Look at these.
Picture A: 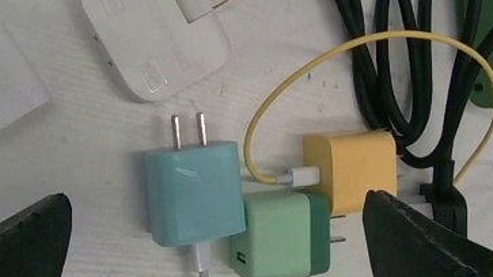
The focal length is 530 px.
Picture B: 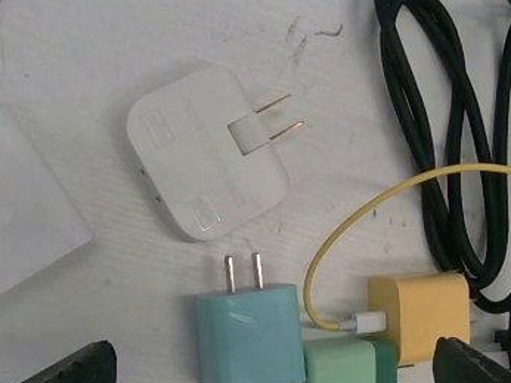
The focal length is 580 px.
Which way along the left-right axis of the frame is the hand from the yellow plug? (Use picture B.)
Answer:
left
